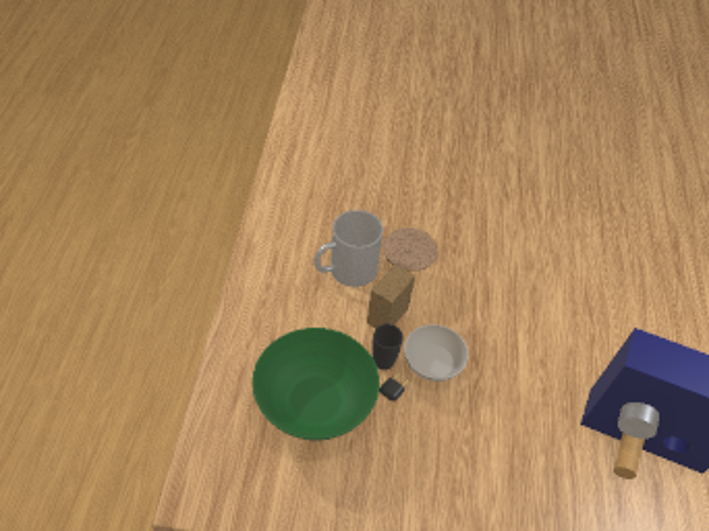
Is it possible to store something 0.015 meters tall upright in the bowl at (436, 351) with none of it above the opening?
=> Yes
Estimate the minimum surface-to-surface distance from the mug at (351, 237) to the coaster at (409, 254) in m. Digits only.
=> 0.021
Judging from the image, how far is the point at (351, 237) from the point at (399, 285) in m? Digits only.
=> 0.169
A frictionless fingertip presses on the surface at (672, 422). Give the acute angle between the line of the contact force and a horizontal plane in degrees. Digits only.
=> 0
